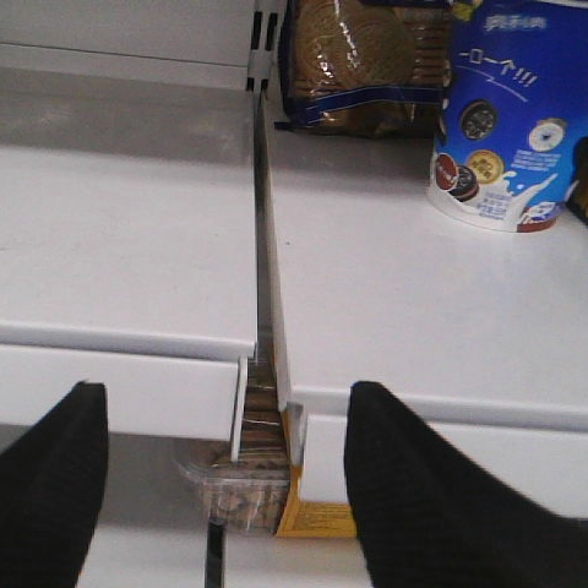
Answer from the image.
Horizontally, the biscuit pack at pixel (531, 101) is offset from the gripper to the right.
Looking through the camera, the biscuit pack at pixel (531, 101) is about 26 centimetres away.
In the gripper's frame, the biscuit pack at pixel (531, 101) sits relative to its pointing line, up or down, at 5 centimetres up.
